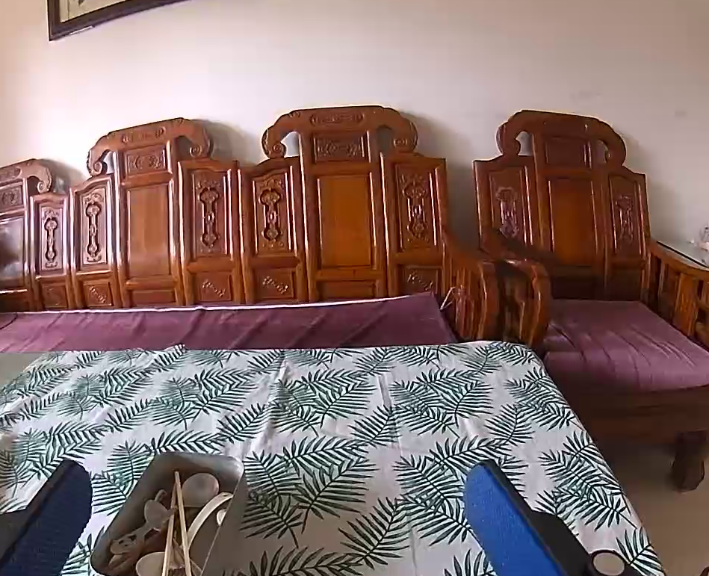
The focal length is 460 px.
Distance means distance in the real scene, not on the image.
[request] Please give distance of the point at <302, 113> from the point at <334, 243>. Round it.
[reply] 0.5 m
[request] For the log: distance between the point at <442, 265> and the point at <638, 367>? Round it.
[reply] 0.7 m
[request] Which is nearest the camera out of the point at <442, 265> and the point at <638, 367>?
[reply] the point at <638, 367>
